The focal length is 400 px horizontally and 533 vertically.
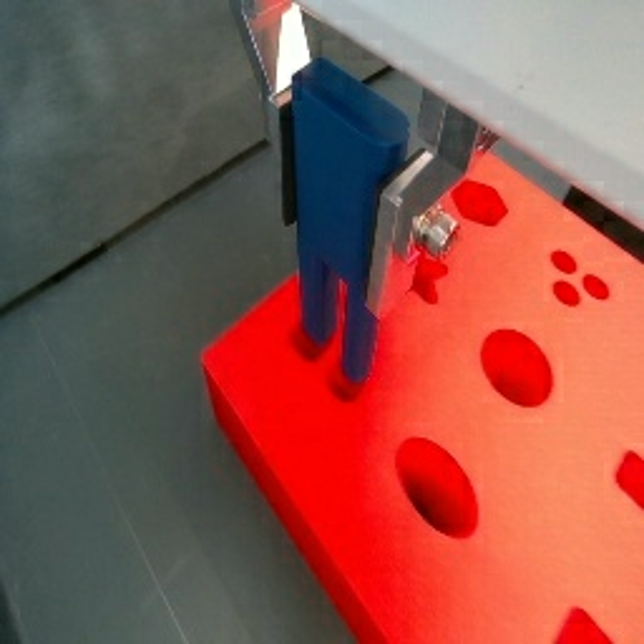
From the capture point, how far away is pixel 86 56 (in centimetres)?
27.2

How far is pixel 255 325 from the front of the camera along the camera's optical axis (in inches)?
8.02

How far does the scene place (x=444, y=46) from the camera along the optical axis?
7.1 cm

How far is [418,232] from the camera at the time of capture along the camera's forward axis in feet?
0.348

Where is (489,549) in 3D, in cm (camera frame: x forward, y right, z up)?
(15.7, 7.0, -6.8)

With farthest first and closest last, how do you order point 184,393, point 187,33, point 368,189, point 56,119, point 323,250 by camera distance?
point 187,33 → point 56,119 → point 184,393 → point 323,250 → point 368,189

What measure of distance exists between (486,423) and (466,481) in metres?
0.025

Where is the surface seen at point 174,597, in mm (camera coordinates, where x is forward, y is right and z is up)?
(189, -67, -99)

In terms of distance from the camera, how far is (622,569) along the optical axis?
0.513ft

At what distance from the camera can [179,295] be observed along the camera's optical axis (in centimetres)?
27.4

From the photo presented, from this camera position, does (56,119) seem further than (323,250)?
Yes

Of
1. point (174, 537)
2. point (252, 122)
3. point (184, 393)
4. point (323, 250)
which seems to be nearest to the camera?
point (323, 250)

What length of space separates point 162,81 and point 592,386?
1.054ft

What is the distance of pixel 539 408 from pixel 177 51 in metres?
0.310

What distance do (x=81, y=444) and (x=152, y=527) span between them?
58mm

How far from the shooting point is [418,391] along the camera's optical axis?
0.622 feet

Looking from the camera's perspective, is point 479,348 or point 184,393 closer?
point 479,348

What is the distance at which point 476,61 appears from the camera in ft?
0.222

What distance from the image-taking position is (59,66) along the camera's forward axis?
263 millimetres

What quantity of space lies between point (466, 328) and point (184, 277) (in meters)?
0.190

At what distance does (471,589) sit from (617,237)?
264 millimetres

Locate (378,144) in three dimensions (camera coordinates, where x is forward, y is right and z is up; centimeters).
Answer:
(10.7, 1.7, 3.7)

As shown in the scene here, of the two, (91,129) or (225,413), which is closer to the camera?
(225,413)
